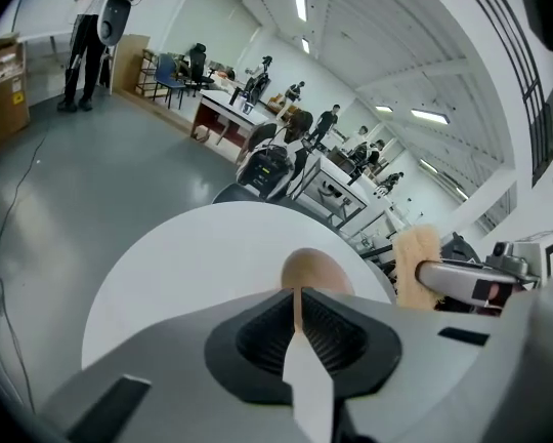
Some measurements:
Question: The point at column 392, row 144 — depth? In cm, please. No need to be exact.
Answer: 420 cm

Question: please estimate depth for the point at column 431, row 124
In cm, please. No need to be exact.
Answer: 220 cm

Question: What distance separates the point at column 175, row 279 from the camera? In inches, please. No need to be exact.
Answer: 6 in

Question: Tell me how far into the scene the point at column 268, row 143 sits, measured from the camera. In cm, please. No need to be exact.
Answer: 95 cm

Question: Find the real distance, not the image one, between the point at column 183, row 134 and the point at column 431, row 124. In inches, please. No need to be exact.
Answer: 192 in

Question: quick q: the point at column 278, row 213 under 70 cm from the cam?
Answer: yes

